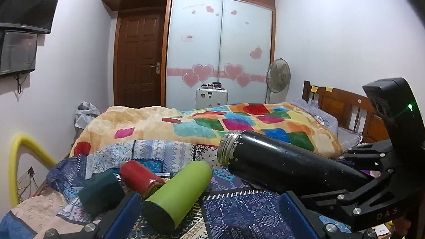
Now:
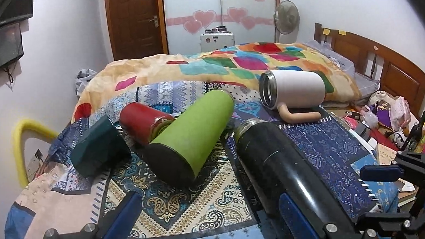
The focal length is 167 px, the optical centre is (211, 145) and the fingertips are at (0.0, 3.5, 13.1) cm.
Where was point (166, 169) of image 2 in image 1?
[156, 220]
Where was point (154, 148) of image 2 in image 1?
[148, 204]
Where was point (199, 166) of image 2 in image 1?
[179, 220]
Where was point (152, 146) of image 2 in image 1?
[146, 203]
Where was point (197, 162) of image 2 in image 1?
[178, 217]
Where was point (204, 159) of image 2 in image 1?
[184, 215]
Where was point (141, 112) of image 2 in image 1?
[140, 172]
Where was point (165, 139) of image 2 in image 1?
[157, 200]
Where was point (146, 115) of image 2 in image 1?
[143, 175]
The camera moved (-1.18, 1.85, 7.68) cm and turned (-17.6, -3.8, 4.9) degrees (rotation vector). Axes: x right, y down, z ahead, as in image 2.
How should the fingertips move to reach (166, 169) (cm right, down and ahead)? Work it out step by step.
Match in image 1: (156, 220)
Lens distortion: too large to triangulate
Depth by eye: about 17.6 cm
Right of the camera: about -4.8 cm
Down from the camera: about 2.7 cm
From the fingertips = (right, down, depth) - fingertips = (-4.8, 2.7, 17.6) - (0.0, 3.5, 13.1) = (-4.8, -0.8, 4.5) cm
Would the fingertips close on that exact spot? no
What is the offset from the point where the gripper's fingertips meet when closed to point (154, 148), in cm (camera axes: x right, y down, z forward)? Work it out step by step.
Match in image 1: (148, 204)
Lens distortion: too large to triangulate
Depth by eye: about 16.2 cm
Right of the camera: about -5.8 cm
Down from the camera: about 0.3 cm
From the fingertips = (right, down, depth) - fingertips = (-5.8, 0.3, 16.2) - (0.0, 3.5, 13.1) = (-5.8, -3.2, 3.1) cm
Would the fingertips close on that exact spot? no
